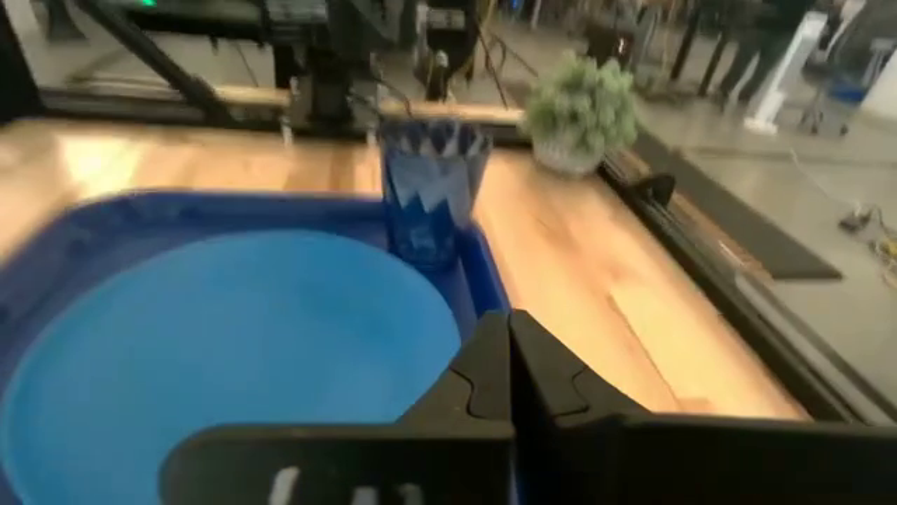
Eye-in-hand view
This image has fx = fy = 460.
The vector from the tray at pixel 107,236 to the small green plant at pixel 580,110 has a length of 19.0 inches.
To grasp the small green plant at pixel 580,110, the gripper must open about 4.7 inches.
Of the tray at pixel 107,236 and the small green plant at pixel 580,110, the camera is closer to the tray.
